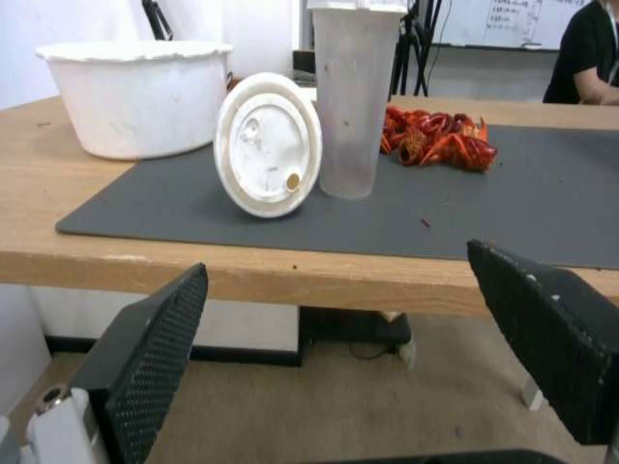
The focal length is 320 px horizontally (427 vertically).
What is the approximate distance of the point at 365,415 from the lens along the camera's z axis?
102.3 centimetres

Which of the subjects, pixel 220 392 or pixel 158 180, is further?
pixel 220 392

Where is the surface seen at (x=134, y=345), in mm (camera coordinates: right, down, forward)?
(-42, 20, 76)

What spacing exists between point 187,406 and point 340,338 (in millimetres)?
575

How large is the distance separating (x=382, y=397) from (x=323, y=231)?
946 millimetres

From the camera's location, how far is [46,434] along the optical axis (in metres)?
0.059

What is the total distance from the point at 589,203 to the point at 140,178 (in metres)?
0.472

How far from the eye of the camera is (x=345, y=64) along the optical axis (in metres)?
0.259

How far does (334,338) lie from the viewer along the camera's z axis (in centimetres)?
123.2

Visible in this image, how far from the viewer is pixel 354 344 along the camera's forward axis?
49.03 inches

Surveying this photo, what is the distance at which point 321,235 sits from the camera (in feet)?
0.844

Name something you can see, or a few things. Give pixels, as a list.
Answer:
- clear cup (354, 96)

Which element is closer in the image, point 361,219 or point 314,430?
point 361,219

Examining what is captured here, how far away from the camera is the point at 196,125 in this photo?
39.2 centimetres

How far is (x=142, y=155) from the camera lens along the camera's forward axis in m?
0.372

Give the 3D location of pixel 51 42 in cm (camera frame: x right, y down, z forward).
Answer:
(-63.3, -35.6, 76.7)

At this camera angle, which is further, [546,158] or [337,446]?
[337,446]

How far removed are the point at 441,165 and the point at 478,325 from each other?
1.174m
